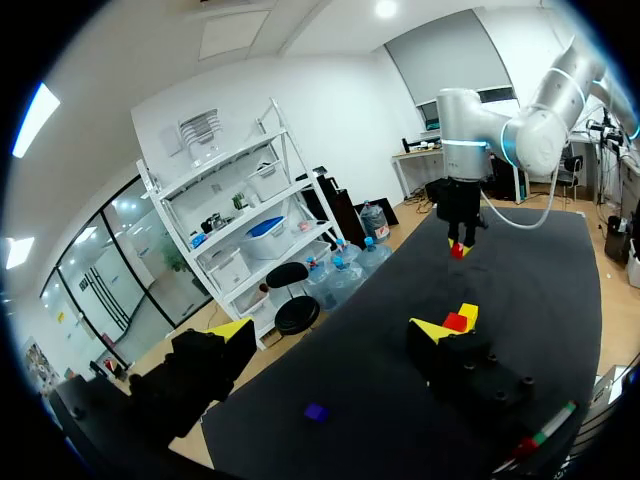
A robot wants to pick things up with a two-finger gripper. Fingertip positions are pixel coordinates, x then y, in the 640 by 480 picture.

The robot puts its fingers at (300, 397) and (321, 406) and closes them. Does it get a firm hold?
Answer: No

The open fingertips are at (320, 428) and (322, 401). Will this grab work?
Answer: Yes

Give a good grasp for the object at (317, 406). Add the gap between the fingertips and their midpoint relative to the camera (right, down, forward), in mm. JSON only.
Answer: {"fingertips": [[305, 405], [332, 424]], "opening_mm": 77, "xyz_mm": [-22, 325, 304]}

